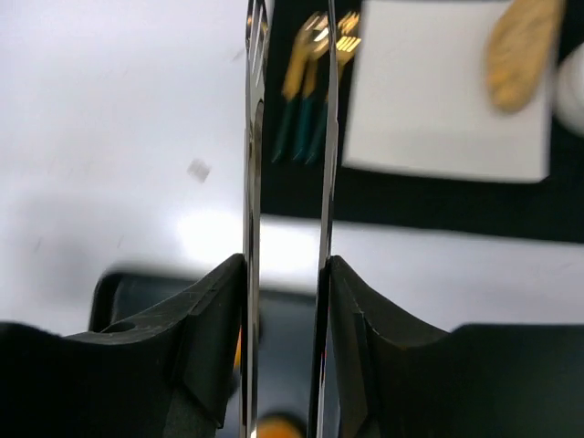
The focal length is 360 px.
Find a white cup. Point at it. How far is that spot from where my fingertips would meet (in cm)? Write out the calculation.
Where the fingertips would meet: pixel (286, 262), depth ≈ 14.9 cm
White cup: pixel (568, 104), depth ≈ 36.8 cm
Ahead = object depth - fingertip depth = 36.8 - 14.9 = 21.9 cm
Right of the fingertips ≈ 28.5 cm
Down from the fingertips ≈ -13.5 cm
Total distance = √(ahead² + right² + down²) = √(21.9² + 28.5² + (-13.5)²) = 38.4 cm
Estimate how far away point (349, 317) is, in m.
0.09
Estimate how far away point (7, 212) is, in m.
0.53
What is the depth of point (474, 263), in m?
0.39
